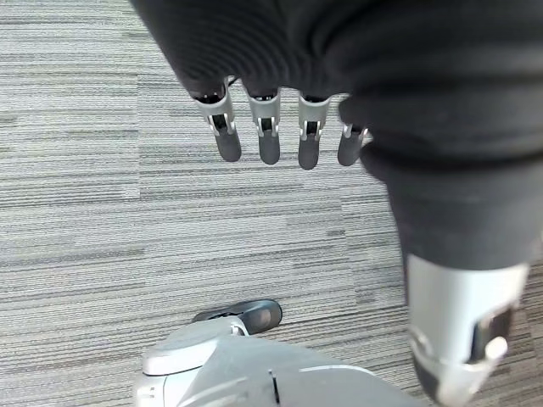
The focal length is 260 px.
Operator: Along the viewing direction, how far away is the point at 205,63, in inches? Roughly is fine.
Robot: 3 in.
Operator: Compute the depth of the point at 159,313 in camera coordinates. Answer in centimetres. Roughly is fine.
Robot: 52 cm.
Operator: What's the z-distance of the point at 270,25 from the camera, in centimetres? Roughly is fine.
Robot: 6 cm.
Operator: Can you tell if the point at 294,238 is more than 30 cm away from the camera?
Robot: Yep.
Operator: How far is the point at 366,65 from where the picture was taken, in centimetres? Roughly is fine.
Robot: 5 cm.
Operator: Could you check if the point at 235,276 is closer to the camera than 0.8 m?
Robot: Yep.
